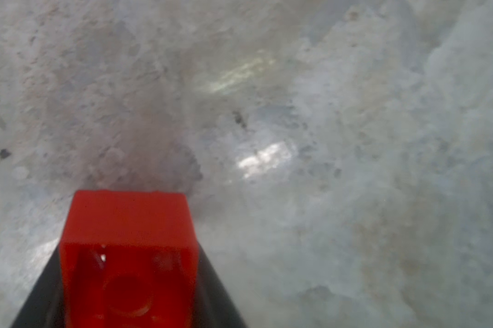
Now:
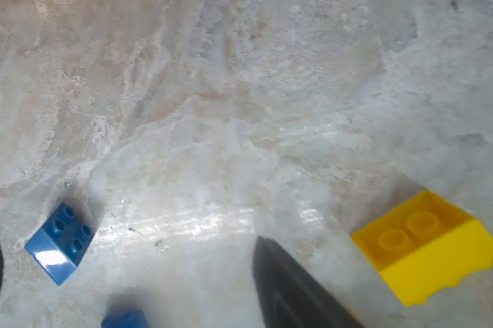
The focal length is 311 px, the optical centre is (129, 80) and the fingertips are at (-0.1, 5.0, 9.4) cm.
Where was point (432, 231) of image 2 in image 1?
out of view
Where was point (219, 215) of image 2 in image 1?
out of view
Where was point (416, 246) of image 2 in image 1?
out of view
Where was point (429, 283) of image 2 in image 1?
out of view
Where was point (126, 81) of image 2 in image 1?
out of view
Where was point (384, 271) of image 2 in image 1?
out of view
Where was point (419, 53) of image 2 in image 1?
[212, 198]
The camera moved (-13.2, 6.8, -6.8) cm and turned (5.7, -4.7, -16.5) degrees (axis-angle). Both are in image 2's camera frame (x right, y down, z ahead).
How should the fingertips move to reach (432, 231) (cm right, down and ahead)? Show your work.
In image 1: out of view, so can't triangulate
Depth ≈ 15.1 cm
Right of the camera ≈ 14.9 cm
Down from the camera ≈ 6.9 cm
From the fingertips = (right, down, depth) - fingertips = (14.9, 6.9, 15.1) - (-0.1, 5.0, 9.4) = (15.0, 1.9, 5.7) cm
Between the fingers? no
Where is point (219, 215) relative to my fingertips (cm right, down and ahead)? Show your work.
In image 1: out of view, so can't triangulate
Depth ≈ 19.6 cm
Right of the camera ≈ 5.8 cm
Down from the camera ≈ 8.0 cm
From the fingertips = (right, down, depth) - fingertips = (5.8, 8.0, 19.6) - (-0.1, 5.0, 9.4) = (5.9, 3.0, 10.2) cm
Between the fingers? no
